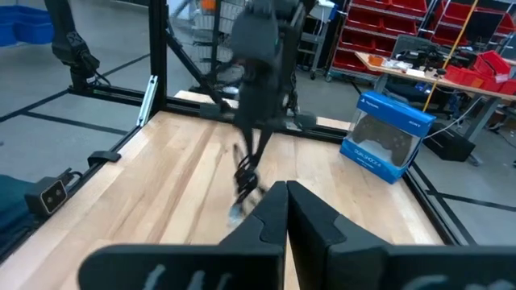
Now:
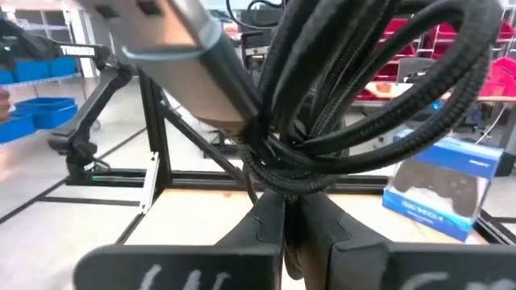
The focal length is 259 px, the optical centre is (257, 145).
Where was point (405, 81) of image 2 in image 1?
[396, 58]
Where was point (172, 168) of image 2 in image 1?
[167, 94]
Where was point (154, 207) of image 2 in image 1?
[149, 124]
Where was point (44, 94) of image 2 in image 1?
[25, 3]
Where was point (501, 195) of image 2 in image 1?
[450, 174]
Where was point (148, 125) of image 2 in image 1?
[152, 49]
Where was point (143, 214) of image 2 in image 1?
[140, 127]
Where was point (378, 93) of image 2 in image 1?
[370, 65]
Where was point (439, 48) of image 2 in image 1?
[441, 32]
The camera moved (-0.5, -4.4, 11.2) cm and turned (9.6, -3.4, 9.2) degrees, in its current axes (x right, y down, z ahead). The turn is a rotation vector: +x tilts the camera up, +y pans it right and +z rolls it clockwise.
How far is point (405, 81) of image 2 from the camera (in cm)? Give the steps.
Match in image 1: (396, 58)
Lens distortion: small
Without the rotation = (396, 58) rotated by (-9.6, 3.4, -9.2) degrees = (397, 80)
Shift in x = 397 - 405 = -8 px, too small to triangulate
Depth ≈ 251.8 cm
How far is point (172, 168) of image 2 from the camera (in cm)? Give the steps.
Match in image 1: (167, 94)
Lens distortion: small
Without the rotation = (167, 94) rotated by (-9.6, 3.4, -9.2) degrees = (182, 152)
Shift in y = 152 - 168 = -16 px
Pixels from centre = 152 - 145 = 7 px
Depth = (focal length × move down - pixels from centre × move ahead) / shift = (259 × (-4.4) - 7 × 11.2) / (-16) = (-1139.6 - 78.4) / (-16) = -1218 / (-16) = 76.1 cm
